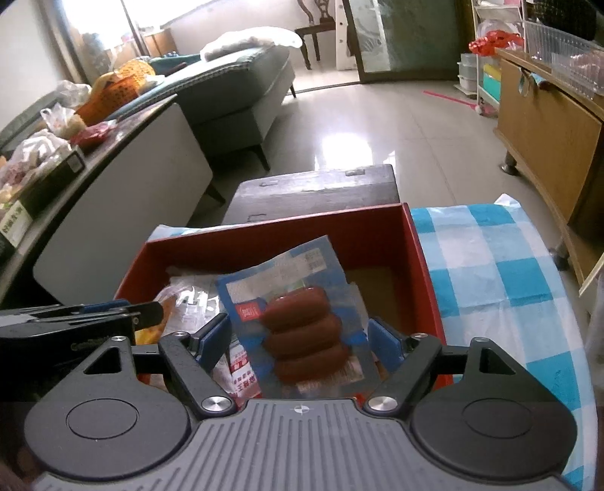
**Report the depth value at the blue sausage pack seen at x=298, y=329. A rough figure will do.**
13 cm.

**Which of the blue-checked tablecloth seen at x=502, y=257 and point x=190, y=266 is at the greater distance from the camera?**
Point x=190, y=266.

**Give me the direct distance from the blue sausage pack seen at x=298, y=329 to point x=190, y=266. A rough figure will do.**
21 cm.

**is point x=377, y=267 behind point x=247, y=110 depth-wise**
No.

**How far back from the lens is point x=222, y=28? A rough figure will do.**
213 cm.

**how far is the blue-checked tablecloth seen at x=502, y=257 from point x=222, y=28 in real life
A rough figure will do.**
319 cm.

